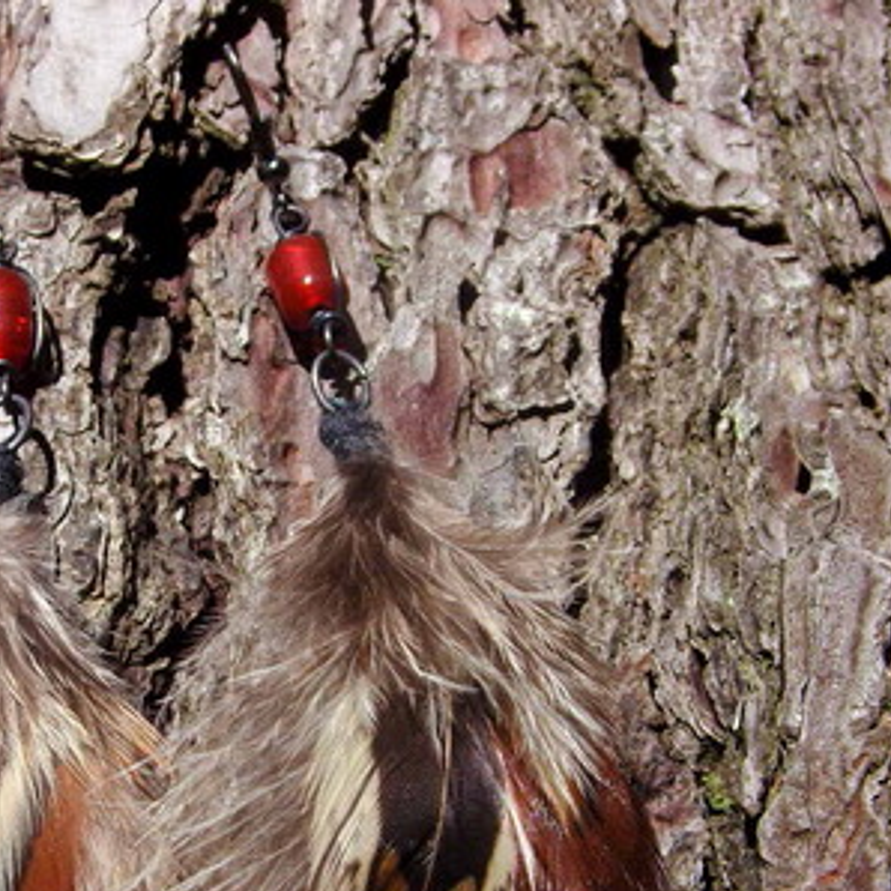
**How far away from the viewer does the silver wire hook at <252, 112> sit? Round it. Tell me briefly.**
Around 21 centimetres.

